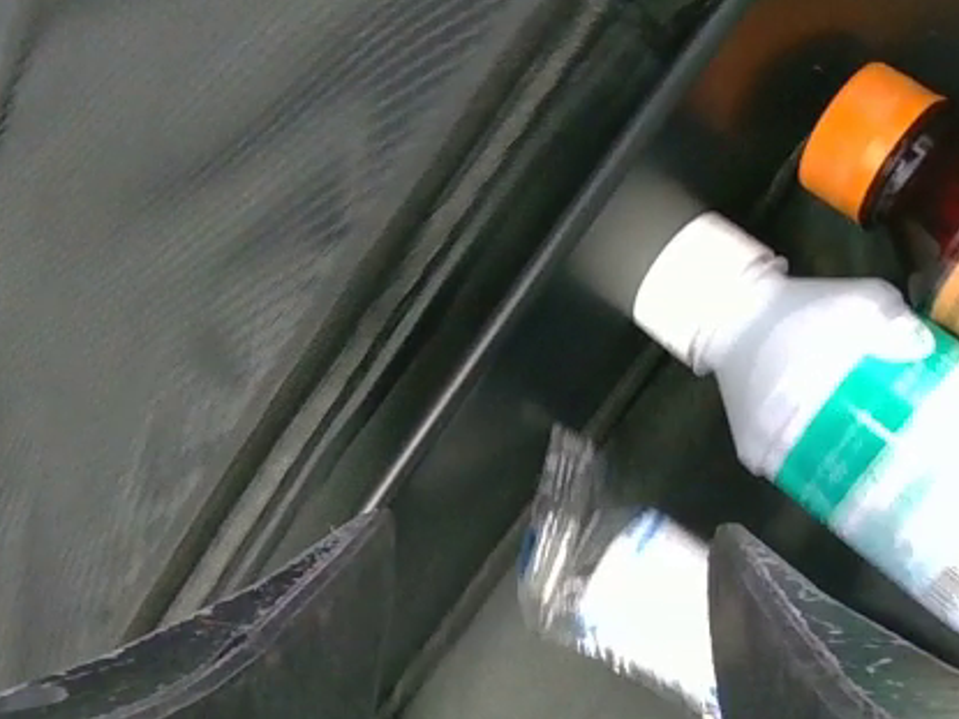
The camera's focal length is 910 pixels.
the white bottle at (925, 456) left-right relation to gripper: right
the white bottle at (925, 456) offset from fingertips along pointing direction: 1.8 cm
